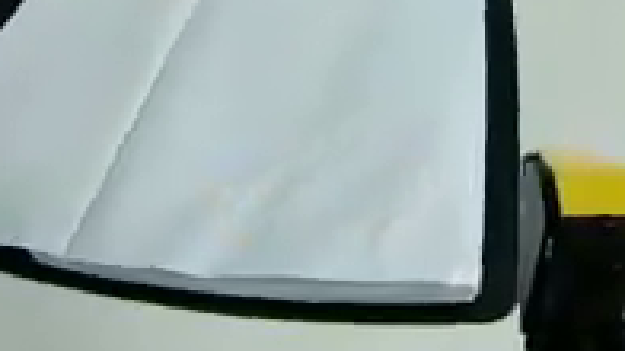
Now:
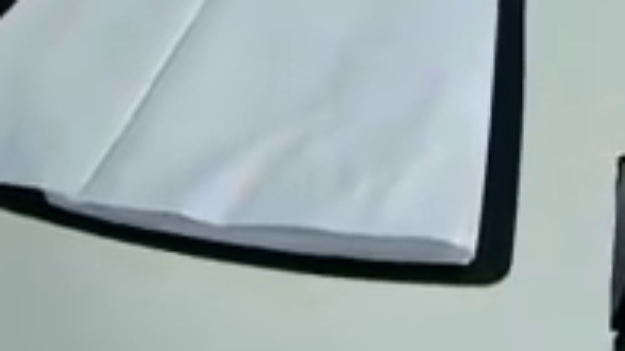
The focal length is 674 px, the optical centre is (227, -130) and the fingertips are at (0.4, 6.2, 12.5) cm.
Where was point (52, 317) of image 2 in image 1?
out of view
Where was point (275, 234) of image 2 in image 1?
[266, 283]
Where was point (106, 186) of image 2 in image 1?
[91, 241]
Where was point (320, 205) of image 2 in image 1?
[314, 249]
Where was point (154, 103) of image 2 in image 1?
[135, 147]
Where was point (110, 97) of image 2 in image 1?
[89, 143]
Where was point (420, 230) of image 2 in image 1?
[418, 270]
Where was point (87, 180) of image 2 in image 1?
[71, 235]
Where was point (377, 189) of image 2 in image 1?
[374, 228]
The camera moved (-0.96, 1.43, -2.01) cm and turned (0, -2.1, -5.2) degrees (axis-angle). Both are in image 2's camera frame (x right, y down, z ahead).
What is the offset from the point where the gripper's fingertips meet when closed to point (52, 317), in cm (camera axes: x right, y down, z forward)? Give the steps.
In image 1: out of view, so can't triangulate
Estimated depth ≈ 24.6 cm
Right of the camera ≈ -7.9 cm
Down from the camera ≈ 20.0 cm
From the fingertips = (right, down, depth) - fingertips = (-7.9, 20.0, 24.6) - (0.4, 6.2, 12.5) = (-8.3, 13.8, 12.1) cm
Between the fingers? no
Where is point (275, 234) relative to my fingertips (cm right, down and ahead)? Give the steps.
In image 1: (266, 283)
Lens distortion: too large to triangulate
Estimated depth ≈ 25.7 cm
Right of the camera ≈ 2.0 cm
Down from the camera ≈ 15.5 cm
From the fingertips = (right, down, depth) - fingertips = (2.0, 15.5, 25.7) - (0.4, 6.2, 12.5) = (1.6, 9.3, 13.2) cm
Between the fingers? no
